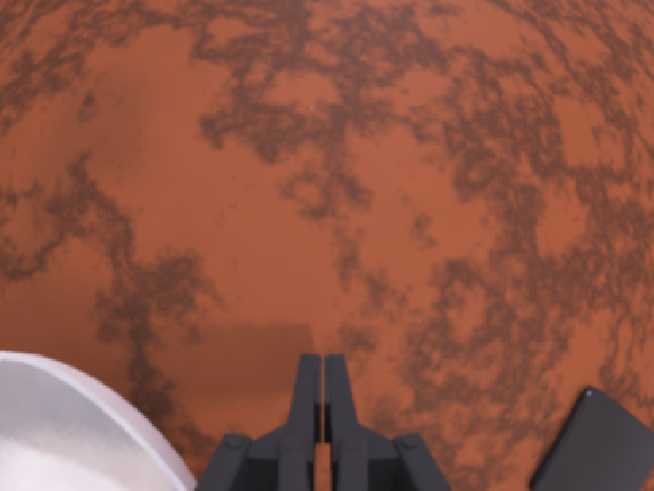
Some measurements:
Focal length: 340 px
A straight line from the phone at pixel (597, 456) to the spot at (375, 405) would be 165 mm long.
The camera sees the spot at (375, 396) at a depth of 141 mm.
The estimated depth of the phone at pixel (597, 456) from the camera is 139 mm.
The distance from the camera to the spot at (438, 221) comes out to 155 mm.
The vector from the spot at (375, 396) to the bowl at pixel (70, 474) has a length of 166 mm.
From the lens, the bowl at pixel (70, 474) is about 114 mm away.
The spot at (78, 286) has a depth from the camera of 132 mm.
